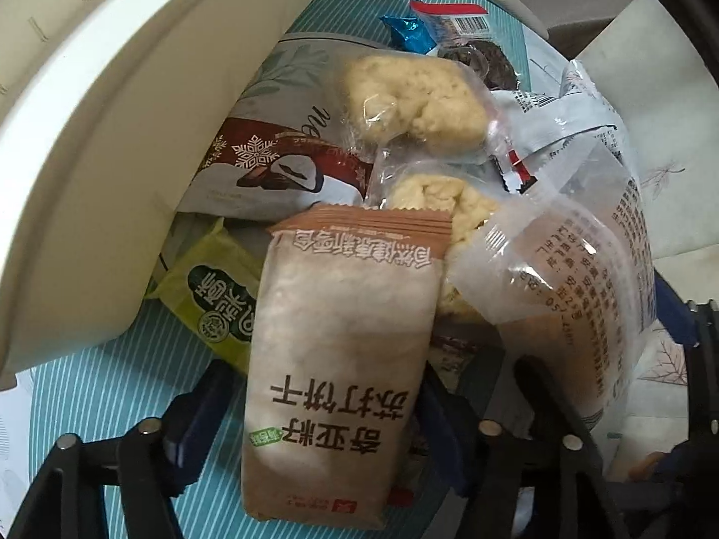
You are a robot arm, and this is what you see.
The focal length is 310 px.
A grasp on the cracker pack requires a jaw opening of about 5.4 centimeters.
In the depth comparison of the crumbly yellow cake and the cracker pack, the closer one is the cracker pack.
Comparing how far the ribbed teal cloth and the bin are from the camera, the farther is the ribbed teal cloth.
